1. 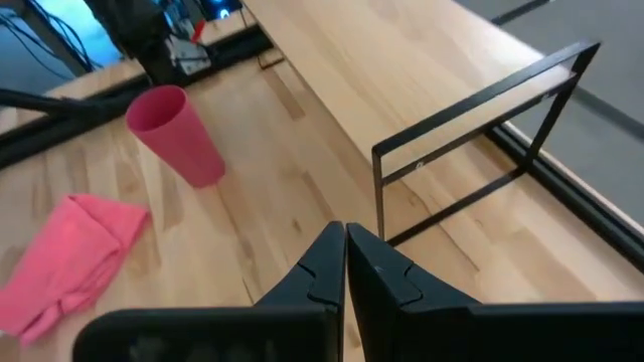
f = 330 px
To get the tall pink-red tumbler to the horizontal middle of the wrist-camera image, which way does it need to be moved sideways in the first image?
right

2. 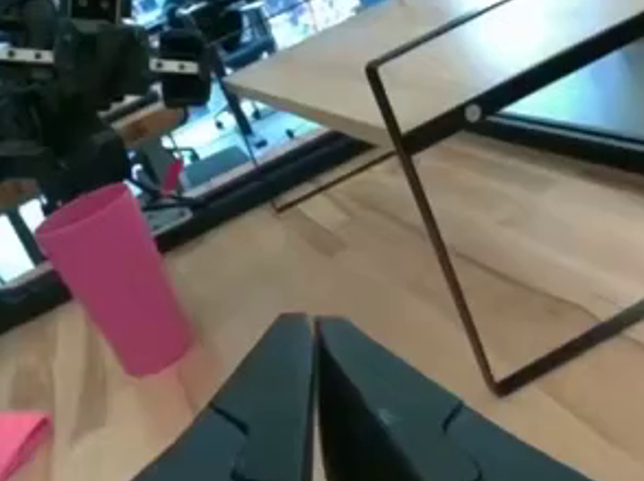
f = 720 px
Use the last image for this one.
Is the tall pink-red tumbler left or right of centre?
left

